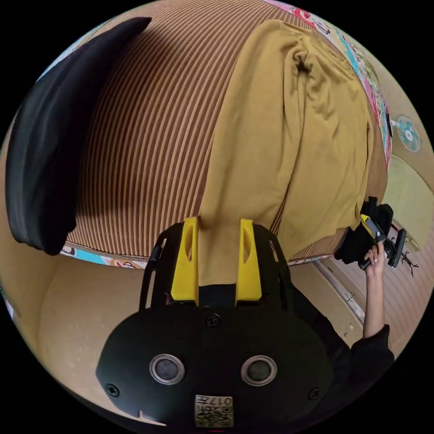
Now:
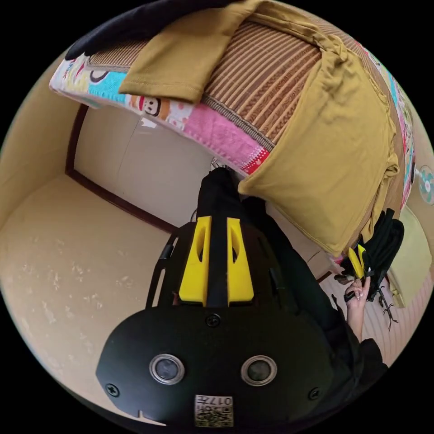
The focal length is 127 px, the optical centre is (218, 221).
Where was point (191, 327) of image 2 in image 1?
on the gripper
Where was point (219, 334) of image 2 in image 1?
on the gripper
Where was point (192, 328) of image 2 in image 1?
on the gripper
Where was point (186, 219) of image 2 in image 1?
hidden
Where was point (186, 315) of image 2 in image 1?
on the gripper
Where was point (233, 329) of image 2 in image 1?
on the gripper
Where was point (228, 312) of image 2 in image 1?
on the gripper
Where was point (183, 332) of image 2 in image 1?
on the gripper
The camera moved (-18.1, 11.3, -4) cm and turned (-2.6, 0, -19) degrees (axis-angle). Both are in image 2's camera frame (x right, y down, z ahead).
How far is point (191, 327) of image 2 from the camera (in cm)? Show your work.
Match in image 1: it moves with the camera, so can't triangulate
Depth ≈ 4.3 cm
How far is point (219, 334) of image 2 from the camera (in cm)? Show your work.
Match in image 1: it moves with the camera, so can't triangulate
Depth ≈ 4.1 cm
